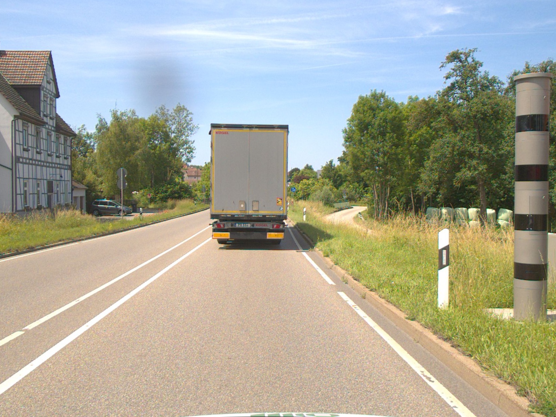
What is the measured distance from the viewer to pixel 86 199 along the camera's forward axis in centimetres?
6384

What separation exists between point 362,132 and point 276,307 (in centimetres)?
5030

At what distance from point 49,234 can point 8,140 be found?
2429 centimetres

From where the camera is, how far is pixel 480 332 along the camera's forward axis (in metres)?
5.66

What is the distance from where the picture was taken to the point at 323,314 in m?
7.98

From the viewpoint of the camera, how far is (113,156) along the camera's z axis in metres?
70.7

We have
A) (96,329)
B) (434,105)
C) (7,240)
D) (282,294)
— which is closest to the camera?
(96,329)

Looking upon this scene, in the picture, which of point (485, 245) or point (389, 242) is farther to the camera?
point (389, 242)

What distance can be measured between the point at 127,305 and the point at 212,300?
1.38m

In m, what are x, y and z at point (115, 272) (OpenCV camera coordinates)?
(-3.53, 1.34, 12.14)

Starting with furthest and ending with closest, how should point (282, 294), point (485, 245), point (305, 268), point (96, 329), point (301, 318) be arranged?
point (305, 268), point (485, 245), point (282, 294), point (301, 318), point (96, 329)

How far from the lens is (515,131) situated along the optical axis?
1398 inches

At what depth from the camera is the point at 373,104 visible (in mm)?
57288

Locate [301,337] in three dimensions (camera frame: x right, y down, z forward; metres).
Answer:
(0.27, 1.41, 6.46)

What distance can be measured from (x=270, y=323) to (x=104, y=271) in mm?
6221

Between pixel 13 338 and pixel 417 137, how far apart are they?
57.6 metres

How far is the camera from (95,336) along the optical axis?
638cm

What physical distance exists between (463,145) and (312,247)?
29.4 meters

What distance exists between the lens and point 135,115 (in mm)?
76928

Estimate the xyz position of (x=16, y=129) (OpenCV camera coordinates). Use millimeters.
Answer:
(-19381, -5576, 41143)

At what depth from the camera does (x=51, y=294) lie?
927cm

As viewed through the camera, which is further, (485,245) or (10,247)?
(10,247)

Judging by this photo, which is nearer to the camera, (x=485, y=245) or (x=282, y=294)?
(x=282, y=294)
